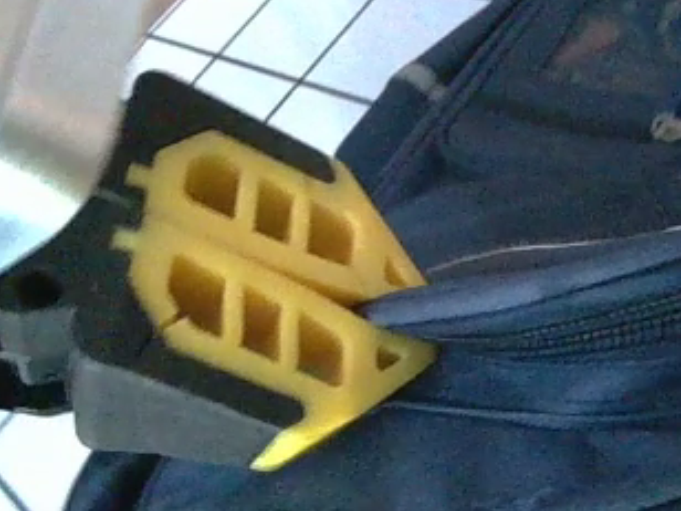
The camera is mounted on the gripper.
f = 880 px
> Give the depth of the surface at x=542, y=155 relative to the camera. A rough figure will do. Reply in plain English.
I'd say 361 mm.
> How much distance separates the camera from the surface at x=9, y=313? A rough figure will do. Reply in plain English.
Roughly 127 mm.
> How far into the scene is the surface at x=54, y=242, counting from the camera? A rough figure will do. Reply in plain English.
133 mm from the camera.
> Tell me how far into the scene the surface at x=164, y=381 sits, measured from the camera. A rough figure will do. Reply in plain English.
The depth is 132 mm.
